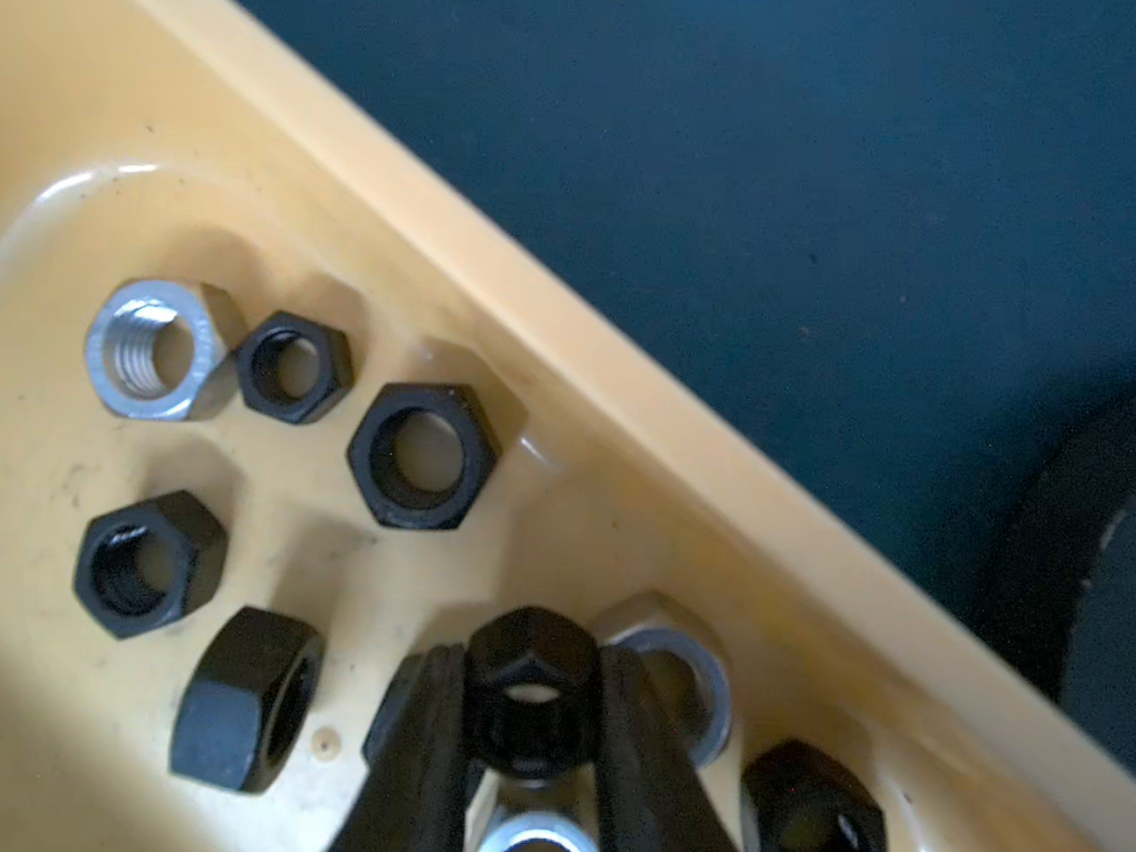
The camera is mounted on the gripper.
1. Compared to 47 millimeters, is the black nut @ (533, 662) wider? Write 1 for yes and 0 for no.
0
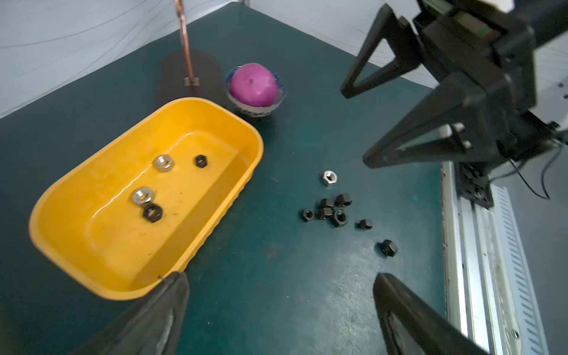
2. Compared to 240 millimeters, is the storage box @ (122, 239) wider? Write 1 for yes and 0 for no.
0
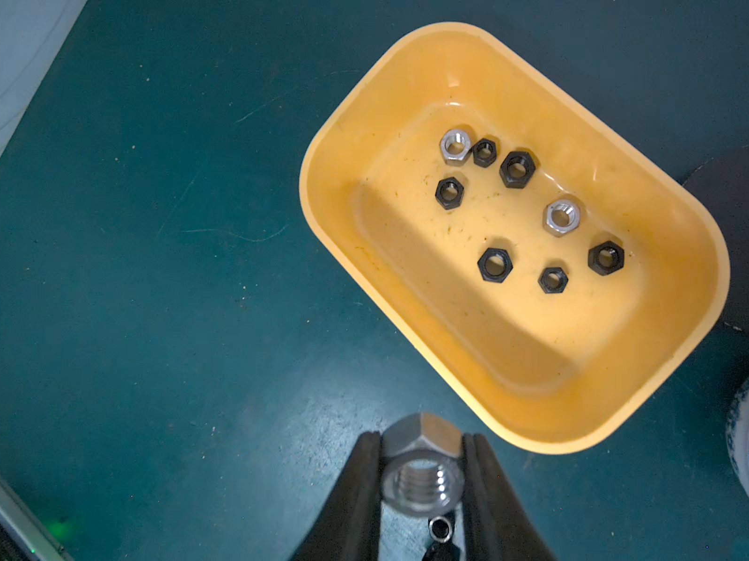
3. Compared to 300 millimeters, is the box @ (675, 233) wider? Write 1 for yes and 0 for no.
0
